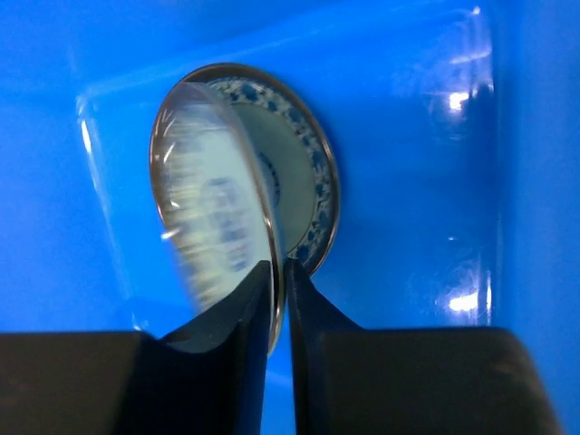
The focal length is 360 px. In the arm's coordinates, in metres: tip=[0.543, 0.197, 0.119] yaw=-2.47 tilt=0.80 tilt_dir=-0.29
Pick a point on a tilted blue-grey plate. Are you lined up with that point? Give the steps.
Tilted blue-grey plate: at (213, 204)
Going straight down, the gripper lands at: (279, 266)
Error right in the image: about -0.066 m
Error up in the image: about 0.014 m
Image right, in the arm's axes = (cos(yaw), sin(yaw)) = (cos(-2.47), sin(-2.47)) = (-0.783, -0.622)
Image up, in the arm's axes = (-sin(yaw), cos(yaw)) = (0.622, -0.783)
Move = error right * image right + error up * image up = -0.066 * (-0.783, -0.622) + 0.014 * (0.622, -0.783) = (0.060, 0.030) m
New position = tip + move = (0.543, 0.197) + (0.060, 0.030) = (0.603, 0.227) m
Distance to move = sqrt(0.060^2 + 0.030^2) = 0.067 m
Lined up (within 0.02 m)? 0.067 >= 0.02, so no
